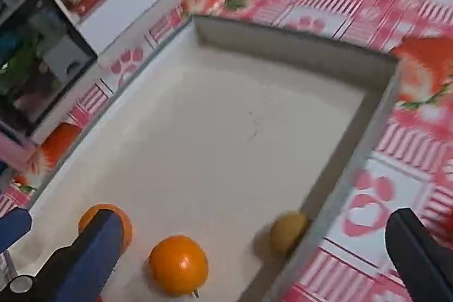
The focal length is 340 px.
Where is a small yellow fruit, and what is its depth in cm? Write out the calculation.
Position in the image: (290, 224)
Opposite edges: (273, 251), (299, 211)
Size in pixels = √((299 - 273)² + (251 - 211)²) = 48 px
Physical size ≈ 2.6 cm
Depth = focal length · physical size / size in pixels = 340 · 2.6 / 48 = 18.4 cm
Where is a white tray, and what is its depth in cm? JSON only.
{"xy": [241, 124], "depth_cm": 26.0}
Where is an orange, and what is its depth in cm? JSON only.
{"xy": [178, 261], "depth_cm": 17.5}
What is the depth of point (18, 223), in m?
0.184
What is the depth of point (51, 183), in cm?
25.4
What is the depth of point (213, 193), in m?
0.231
